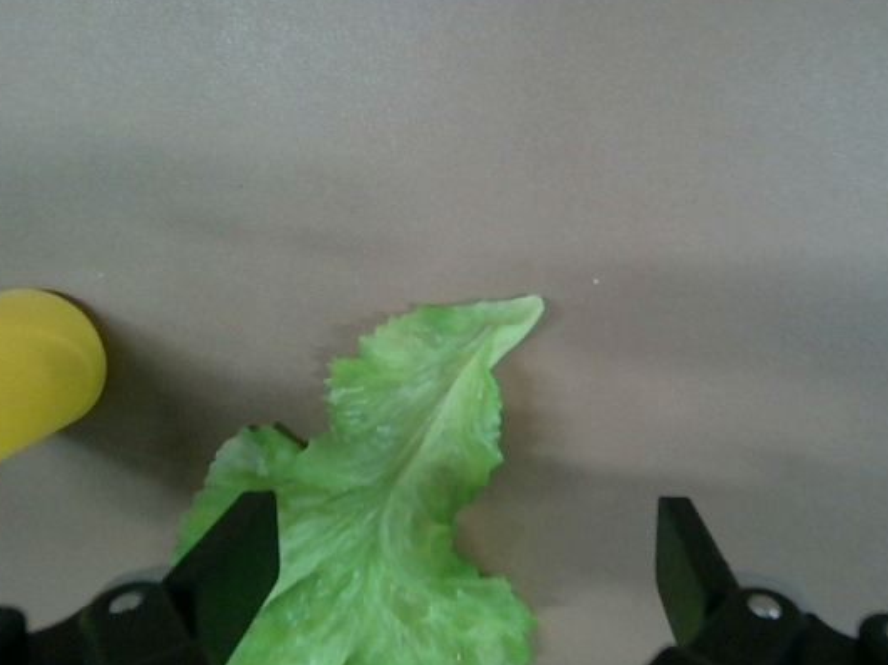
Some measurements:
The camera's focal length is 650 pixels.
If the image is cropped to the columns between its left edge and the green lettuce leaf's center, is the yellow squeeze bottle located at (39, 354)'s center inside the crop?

yes

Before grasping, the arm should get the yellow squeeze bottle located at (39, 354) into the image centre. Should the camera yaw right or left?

left

